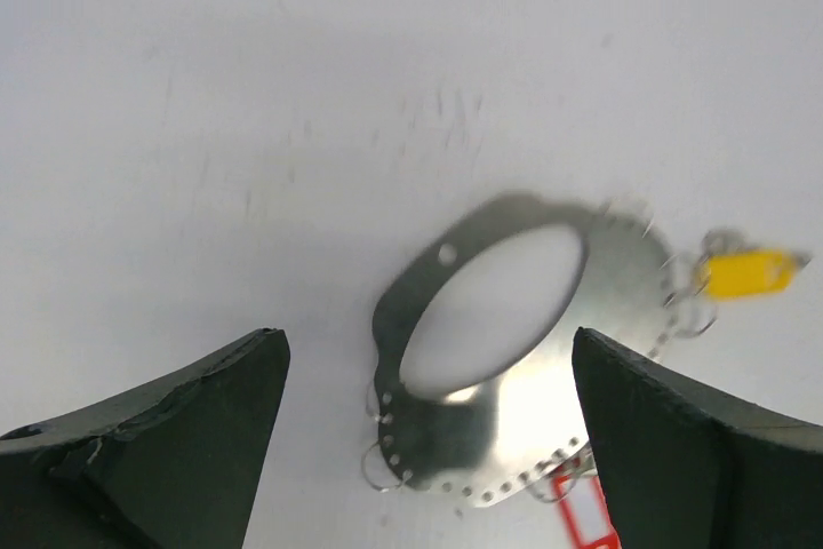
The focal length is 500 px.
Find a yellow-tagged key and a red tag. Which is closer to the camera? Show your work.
Yellow-tagged key: at (757, 271), depth ≈ 25.3 cm
Red tag: at (584, 515), depth ≈ 22.7 cm
Depths: 22.7 < 25.3
Closer to the camera: red tag
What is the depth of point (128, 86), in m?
0.247
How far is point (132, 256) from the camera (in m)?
0.232
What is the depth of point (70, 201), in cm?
23.4
